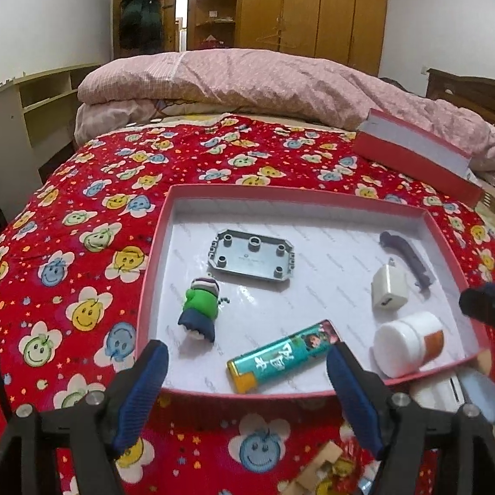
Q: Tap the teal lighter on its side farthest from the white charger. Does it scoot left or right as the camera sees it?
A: Right.
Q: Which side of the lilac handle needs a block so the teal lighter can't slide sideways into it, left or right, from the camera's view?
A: Left.
